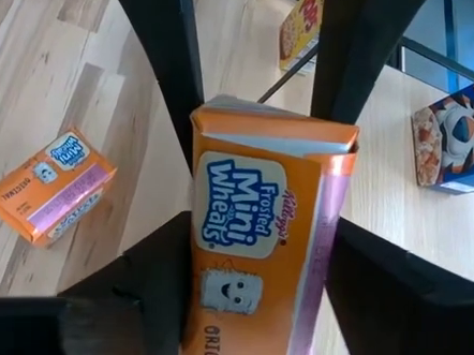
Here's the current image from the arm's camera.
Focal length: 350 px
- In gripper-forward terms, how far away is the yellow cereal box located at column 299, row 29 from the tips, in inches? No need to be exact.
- Something like 15 inches.
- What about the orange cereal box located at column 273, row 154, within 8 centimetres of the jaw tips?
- yes
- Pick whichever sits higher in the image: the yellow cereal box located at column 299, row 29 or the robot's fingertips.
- In the image, the yellow cereal box located at column 299, row 29 appears higher than the robot's fingertips.
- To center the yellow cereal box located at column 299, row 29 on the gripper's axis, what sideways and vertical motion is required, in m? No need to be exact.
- Move 0.08 metres right and 0.06 metres up.
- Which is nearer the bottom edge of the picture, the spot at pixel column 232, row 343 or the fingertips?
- The spot at pixel column 232, row 343 is nearer the bottom of the picture than the fingertips.
